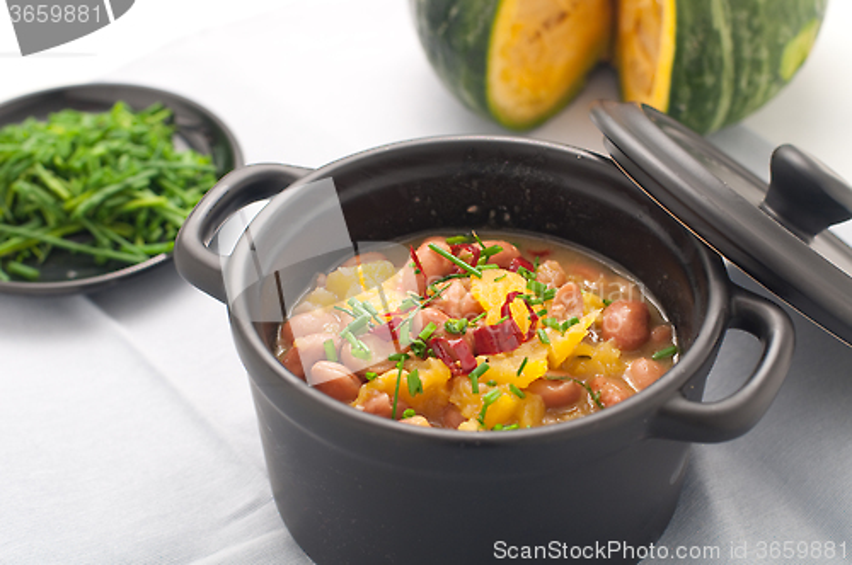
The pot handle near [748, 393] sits 274mm from the camera.
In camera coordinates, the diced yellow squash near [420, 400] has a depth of 312mm.
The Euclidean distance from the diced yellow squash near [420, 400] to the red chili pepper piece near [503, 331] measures 28mm.
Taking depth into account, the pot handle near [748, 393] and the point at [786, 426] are 95mm apart.
